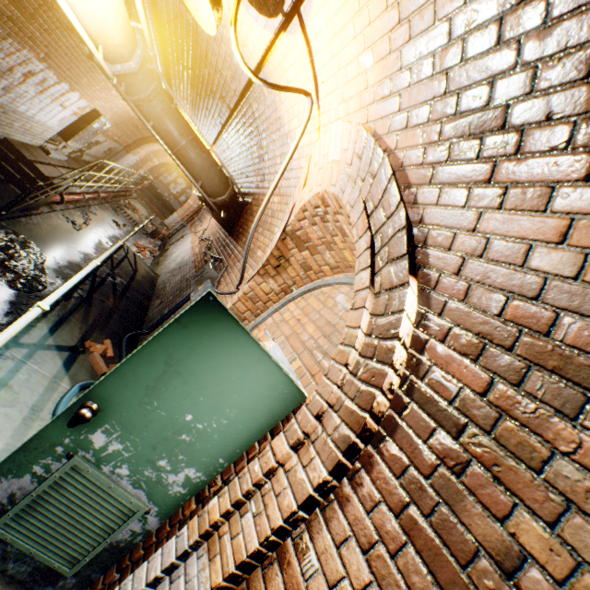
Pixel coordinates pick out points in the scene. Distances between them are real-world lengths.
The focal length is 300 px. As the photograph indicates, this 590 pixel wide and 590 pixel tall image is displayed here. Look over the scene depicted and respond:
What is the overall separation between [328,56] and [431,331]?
2.01m

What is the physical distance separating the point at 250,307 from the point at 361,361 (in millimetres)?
2078

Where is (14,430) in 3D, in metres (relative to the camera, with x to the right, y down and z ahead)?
(-2.36, 1.14, 2.48)

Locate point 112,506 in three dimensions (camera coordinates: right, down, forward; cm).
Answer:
(-117, 135, 189)

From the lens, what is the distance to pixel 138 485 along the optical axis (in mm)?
1911

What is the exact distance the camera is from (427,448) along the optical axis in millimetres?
1134

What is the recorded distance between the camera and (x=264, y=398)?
199cm

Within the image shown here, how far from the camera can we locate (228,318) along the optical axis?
1840mm

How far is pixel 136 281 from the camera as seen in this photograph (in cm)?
731

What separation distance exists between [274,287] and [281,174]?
1.22 m

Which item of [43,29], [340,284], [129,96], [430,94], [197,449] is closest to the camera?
[430,94]

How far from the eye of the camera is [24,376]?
2.91 metres

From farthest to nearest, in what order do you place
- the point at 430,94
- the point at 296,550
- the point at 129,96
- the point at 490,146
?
the point at 129,96, the point at 430,94, the point at 296,550, the point at 490,146

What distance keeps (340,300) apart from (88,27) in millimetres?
3007

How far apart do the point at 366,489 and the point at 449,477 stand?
0.36 meters

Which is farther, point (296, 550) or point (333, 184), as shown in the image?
point (333, 184)

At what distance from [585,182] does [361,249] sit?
0.93 m

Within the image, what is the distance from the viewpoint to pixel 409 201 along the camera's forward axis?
1.54 metres

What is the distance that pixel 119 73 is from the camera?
308cm

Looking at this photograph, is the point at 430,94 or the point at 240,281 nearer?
the point at 430,94

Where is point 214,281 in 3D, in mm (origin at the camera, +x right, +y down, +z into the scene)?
(-1364, -226, 4988)

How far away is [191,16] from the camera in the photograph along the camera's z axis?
11.9 feet

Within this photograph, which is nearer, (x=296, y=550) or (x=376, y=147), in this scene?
(x=296, y=550)
